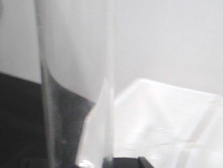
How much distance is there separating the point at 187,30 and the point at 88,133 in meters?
0.56

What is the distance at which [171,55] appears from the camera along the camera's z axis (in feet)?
2.13

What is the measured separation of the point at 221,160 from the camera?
1.862 feet

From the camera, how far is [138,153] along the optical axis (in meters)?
0.58

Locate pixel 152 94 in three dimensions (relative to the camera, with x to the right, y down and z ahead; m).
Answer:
(0.083, 0.023, 0.650)

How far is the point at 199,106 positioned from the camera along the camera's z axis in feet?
2.04

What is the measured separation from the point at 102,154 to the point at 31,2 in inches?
29.55

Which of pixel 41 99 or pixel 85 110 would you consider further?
pixel 41 99

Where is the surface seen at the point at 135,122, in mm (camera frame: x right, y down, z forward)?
(47, 77, 619)

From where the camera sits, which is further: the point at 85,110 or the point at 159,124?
the point at 159,124

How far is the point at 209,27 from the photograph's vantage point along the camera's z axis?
60.0 cm

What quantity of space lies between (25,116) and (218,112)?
0.44m

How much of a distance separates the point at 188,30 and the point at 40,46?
1.829 ft

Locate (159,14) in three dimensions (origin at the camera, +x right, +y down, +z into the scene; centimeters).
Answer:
(9.2, -13.5, 63.5)

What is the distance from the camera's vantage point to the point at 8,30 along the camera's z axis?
0.85 meters

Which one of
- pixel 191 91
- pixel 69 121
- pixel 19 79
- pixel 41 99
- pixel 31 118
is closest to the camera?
pixel 69 121

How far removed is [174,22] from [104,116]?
554mm

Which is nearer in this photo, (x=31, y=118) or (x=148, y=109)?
(x=148, y=109)

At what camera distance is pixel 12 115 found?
30.13 inches

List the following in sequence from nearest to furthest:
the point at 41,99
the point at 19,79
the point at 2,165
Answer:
1. the point at 2,165
2. the point at 41,99
3. the point at 19,79

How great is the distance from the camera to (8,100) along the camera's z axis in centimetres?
84.4

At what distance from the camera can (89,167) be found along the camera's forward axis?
97 mm
